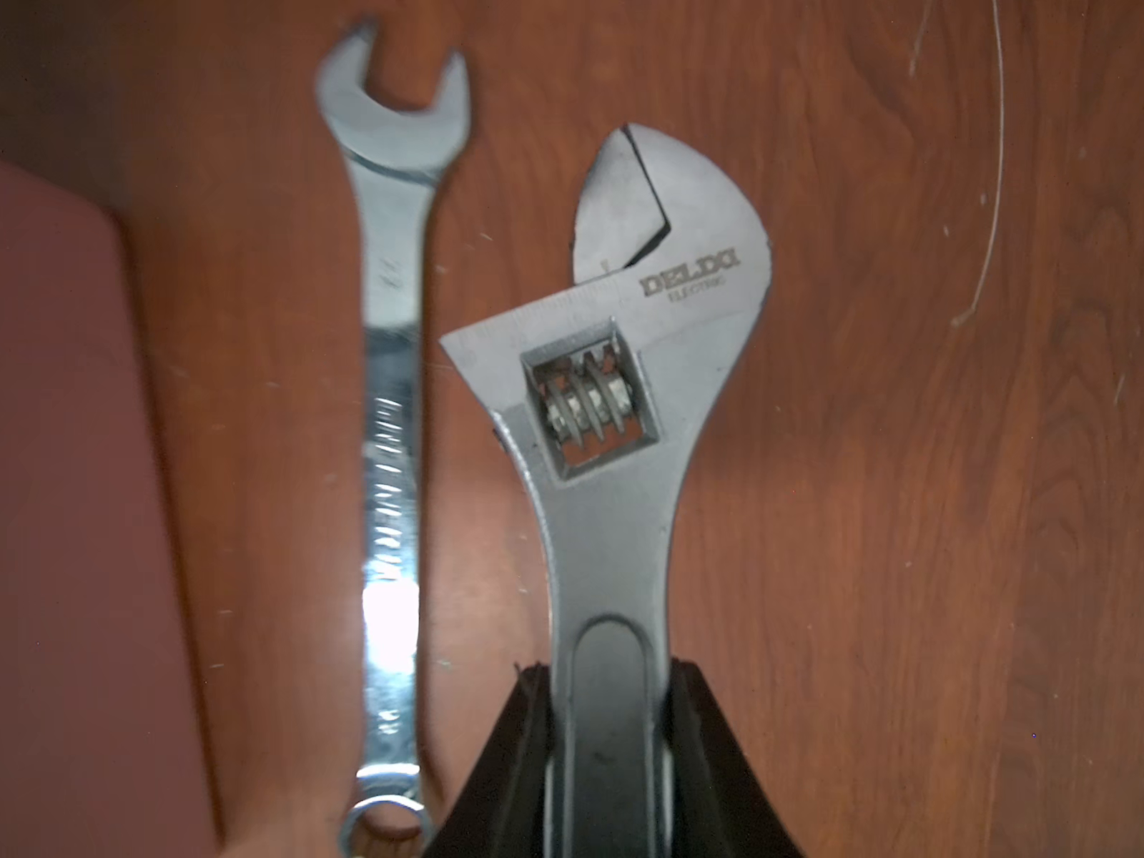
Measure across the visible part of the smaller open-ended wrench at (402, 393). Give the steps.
Actual size ≈ 21.5 cm
Opposite edges: (393, 110), (416, 815)
Apparent size = √((416 − 393)² + (815 − 110)²) = 705 px
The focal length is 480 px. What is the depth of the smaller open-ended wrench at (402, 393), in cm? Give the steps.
Depth = focal length × actual size ÷ apparent size = 480 × 21.5 ÷ 705 = 14.6 cm
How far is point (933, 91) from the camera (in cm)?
16.6
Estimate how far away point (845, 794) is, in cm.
19.3
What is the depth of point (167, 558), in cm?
15.3
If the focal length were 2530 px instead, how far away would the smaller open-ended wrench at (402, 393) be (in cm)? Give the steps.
Depth = focal length × actual size ÷ apparent size = 2530 × 21.5 ÷ 705 = 77.2 cm
